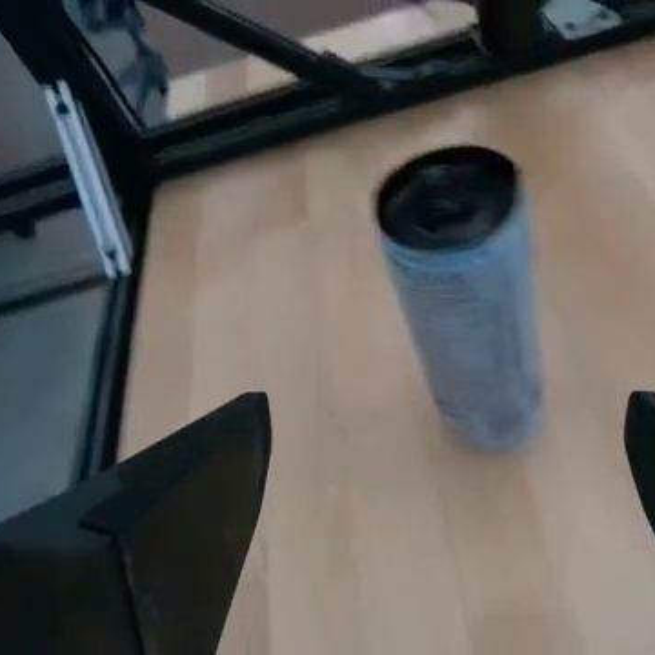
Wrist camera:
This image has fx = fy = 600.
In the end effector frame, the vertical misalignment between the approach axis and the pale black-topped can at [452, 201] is 0.02 m up.
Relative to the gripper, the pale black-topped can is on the right.
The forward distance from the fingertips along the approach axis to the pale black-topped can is 0.13 m.
